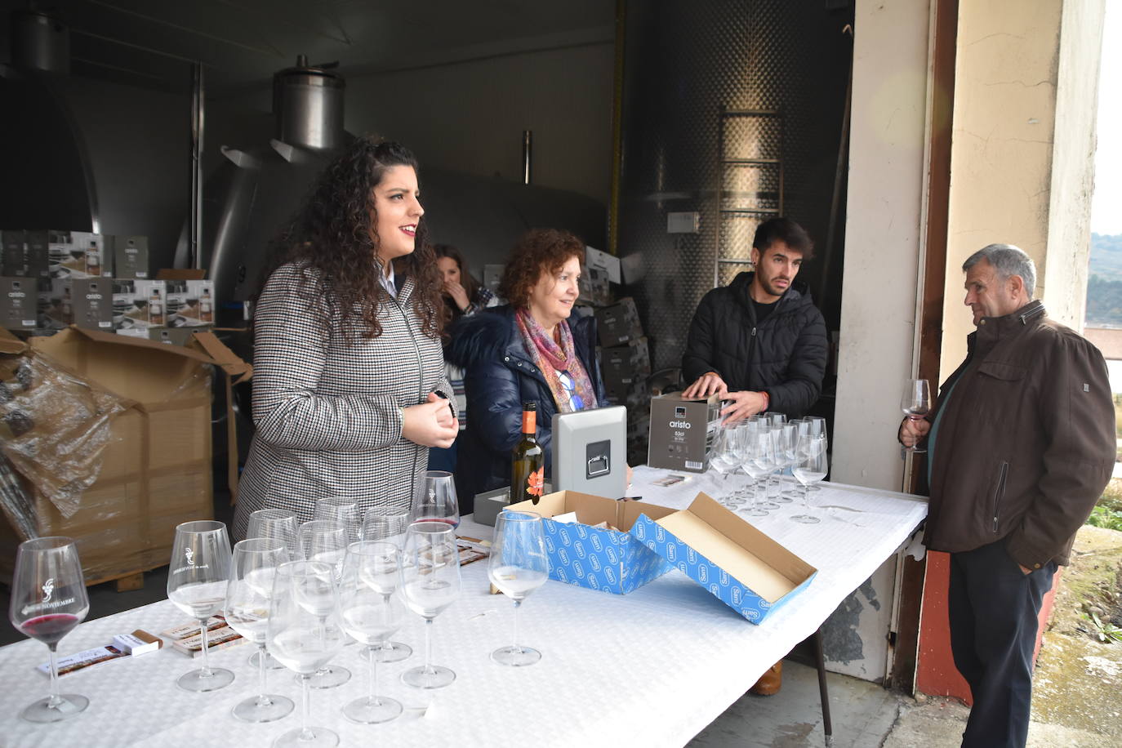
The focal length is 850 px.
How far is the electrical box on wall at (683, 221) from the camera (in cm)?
514.1
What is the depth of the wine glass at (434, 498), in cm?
160.3
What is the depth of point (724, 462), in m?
2.389
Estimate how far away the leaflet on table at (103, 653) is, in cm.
131.3
